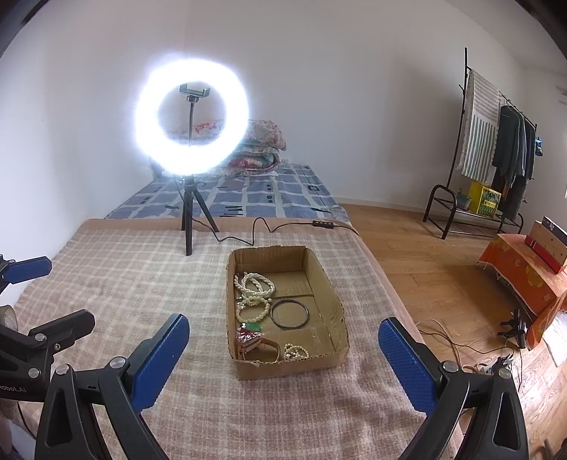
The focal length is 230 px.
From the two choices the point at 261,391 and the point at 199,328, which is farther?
the point at 199,328

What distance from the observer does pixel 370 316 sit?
39.7cm

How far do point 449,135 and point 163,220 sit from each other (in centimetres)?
233.3

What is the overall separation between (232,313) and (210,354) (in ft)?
0.256

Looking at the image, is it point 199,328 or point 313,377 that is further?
point 199,328

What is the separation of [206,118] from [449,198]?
218.1cm

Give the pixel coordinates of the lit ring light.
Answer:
[192,116]

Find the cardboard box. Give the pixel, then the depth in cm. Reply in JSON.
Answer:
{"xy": [340, 306], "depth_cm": 34.3}

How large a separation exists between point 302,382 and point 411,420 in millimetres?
181

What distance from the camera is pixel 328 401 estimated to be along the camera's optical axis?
0.807 ft

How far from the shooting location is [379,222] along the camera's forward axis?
1.657 meters

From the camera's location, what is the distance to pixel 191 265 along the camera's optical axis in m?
0.498

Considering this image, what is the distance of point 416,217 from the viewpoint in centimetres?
183.9

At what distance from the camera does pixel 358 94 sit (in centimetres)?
148.5

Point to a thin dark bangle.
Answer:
[290,313]

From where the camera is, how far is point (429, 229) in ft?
5.414

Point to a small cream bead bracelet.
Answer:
[297,351]

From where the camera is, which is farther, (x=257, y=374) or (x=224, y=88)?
(x=224, y=88)

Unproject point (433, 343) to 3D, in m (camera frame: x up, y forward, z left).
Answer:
(-0.432, 0.675, -0.596)

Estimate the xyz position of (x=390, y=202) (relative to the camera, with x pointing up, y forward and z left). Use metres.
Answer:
(0.263, 1.938, -0.981)

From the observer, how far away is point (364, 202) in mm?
1930
